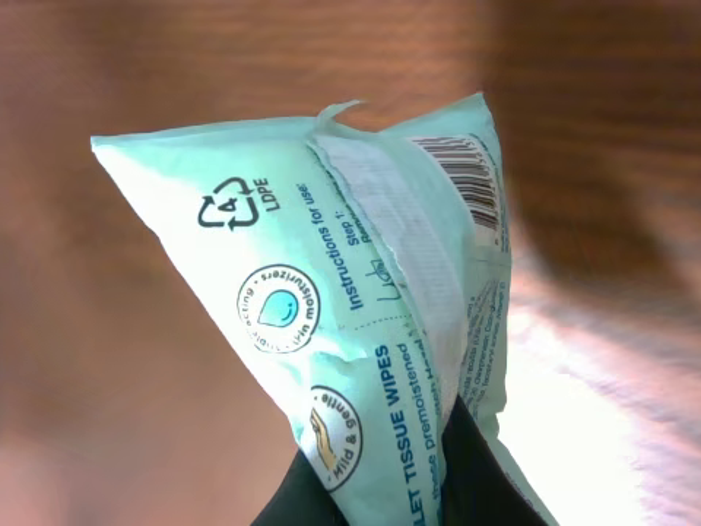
The spot at pixel column 297, row 276 and the spot at pixel column 73, row 84 differ in depth, and the closer of them is the spot at pixel column 297, row 276.
Judging by eye, the spot at pixel column 684, row 330 is 4.9 inches from the camera.
The distance separating the spot at pixel column 209, row 149 and the spot at pixel column 564, row 272 is roughly 4.3 inches.
Between the spot at pixel column 209, row 149 and the spot at pixel column 69, row 358, the more distant from the lens is the spot at pixel column 69, row 358.
Seen from the camera, the spot at pixel column 269, row 192 lies at a depth of 2.8 inches.
